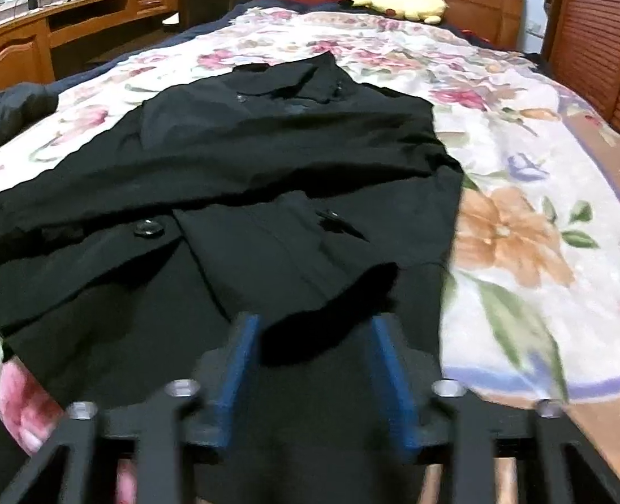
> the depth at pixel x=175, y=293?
0.183 m
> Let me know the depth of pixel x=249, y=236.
0.205 m
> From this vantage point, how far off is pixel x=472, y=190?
0.309 m
